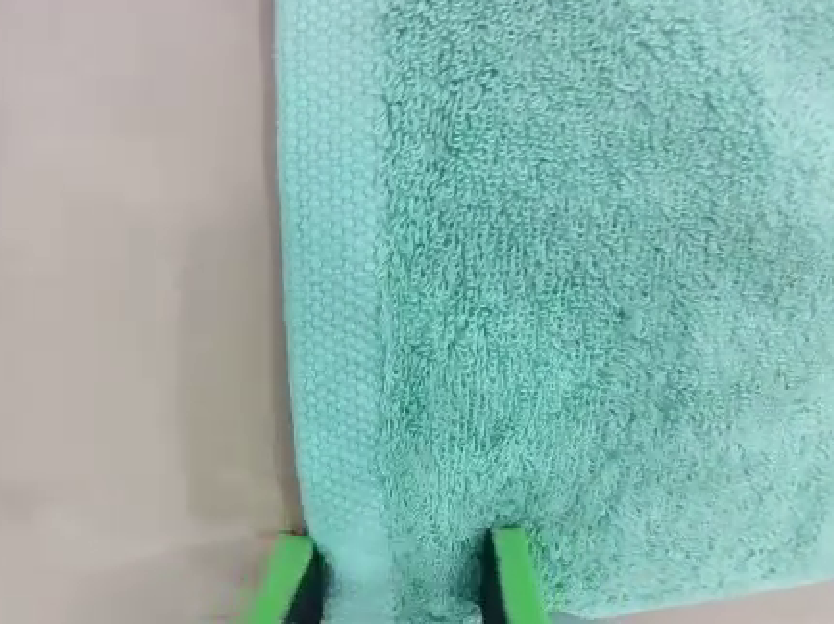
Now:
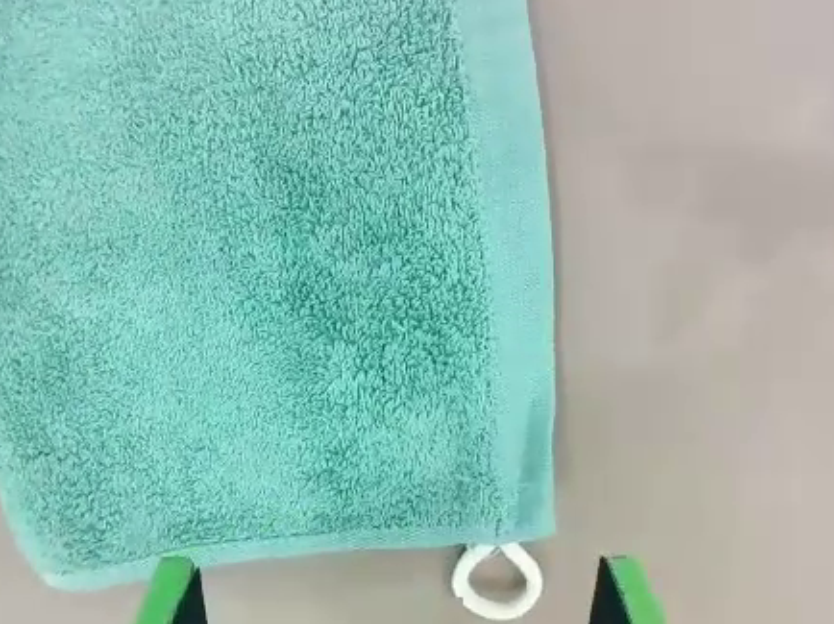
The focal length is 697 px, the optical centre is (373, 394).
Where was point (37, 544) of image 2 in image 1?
hidden
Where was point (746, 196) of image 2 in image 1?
out of view
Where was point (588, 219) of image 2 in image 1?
out of view
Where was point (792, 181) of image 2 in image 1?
out of view
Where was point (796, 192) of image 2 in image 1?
out of view
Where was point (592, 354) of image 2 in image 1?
out of view
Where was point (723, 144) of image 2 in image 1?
out of view
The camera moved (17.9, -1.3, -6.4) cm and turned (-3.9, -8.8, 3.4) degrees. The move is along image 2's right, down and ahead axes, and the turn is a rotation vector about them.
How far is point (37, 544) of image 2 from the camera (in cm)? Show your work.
Same point in image 1: hidden, so can't triangulate
Depth by eye ~ 22.1 cm
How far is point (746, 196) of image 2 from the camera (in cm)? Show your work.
Same point in image 1: out of view, so can't triangulate
Depth by eye ~ 16.2 cm
